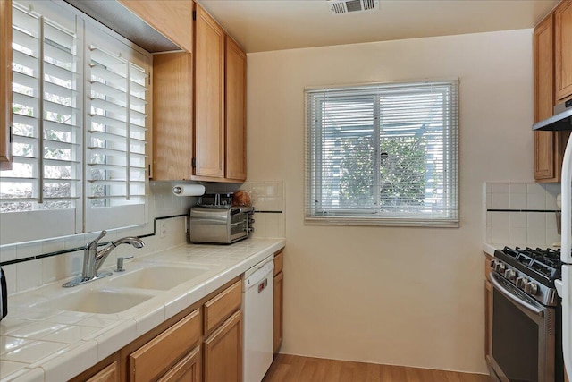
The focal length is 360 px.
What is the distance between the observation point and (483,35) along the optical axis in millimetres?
2543

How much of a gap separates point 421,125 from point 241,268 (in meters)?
1.68

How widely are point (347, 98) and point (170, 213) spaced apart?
1.56m

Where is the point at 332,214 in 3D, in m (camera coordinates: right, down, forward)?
(0.36, 0.18, 2.78)

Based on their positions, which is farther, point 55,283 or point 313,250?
point 313,250

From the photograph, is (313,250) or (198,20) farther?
(313,250)

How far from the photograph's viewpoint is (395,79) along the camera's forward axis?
2.68 metres

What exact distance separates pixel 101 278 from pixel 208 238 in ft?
3.06

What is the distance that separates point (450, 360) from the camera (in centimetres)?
258

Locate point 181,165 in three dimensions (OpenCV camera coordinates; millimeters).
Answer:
(-604, -145, 2084)

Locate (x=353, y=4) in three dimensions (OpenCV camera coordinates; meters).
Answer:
(0.40, -1.11, 2.13)

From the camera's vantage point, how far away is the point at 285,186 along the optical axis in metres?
2.86

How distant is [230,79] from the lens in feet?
8.55

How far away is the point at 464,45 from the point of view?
2574 millimetres

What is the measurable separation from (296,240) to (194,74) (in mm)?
1436

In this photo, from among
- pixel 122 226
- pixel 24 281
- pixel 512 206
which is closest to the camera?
pixel 24 281

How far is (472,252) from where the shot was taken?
256cm

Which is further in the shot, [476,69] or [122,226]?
[476,69]

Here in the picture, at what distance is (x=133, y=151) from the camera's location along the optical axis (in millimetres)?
1927

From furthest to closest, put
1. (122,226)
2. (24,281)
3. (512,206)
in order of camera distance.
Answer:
(512,206) → (122,226) → (24,281)

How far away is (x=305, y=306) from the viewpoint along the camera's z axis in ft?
9.21

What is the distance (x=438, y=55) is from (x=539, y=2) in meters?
0.64

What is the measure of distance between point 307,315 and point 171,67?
79.3 inches
